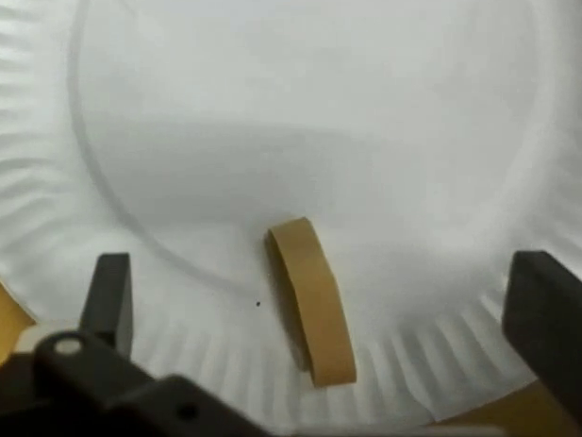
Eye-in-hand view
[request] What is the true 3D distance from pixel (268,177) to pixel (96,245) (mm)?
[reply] Around 62 mm.
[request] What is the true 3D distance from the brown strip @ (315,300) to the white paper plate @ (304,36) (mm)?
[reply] Around 80 mm.
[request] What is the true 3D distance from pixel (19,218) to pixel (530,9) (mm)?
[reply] Around 164 mm.
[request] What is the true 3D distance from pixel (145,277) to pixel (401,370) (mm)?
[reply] Around 90 mm.
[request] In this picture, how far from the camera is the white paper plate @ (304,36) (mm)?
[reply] I'd say 200 mm.
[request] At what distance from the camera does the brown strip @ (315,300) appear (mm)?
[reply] 218 mm, roughly.
